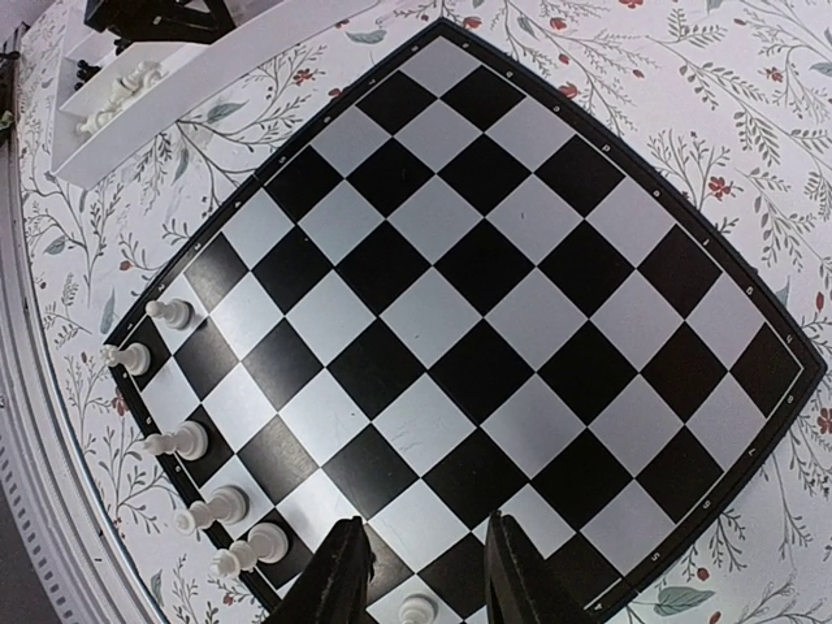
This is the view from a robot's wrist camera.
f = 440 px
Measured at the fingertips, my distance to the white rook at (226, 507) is thirteen centimetres.
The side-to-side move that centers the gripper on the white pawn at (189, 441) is eleven centimetres to the left.
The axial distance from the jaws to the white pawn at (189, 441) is eight centimetres.
